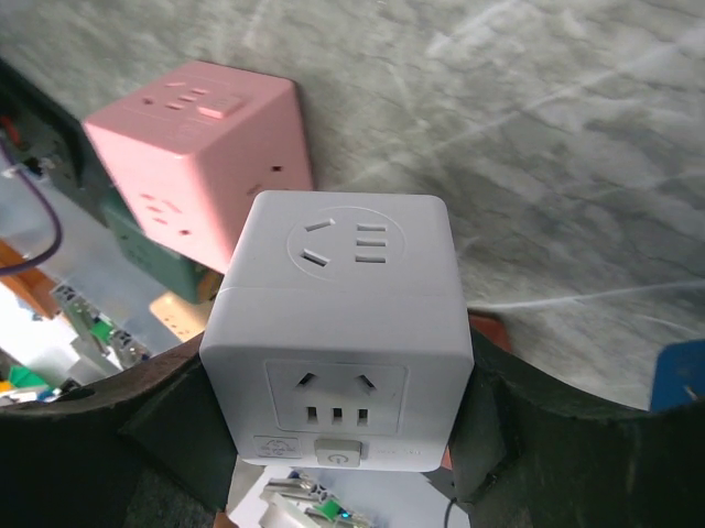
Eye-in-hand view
The camera is separated from point [323, 103] by 7 in.
In camera coordinates, point [112, 378] has a depth of 3 in.
The depth of point [241, 76] is 7 in.
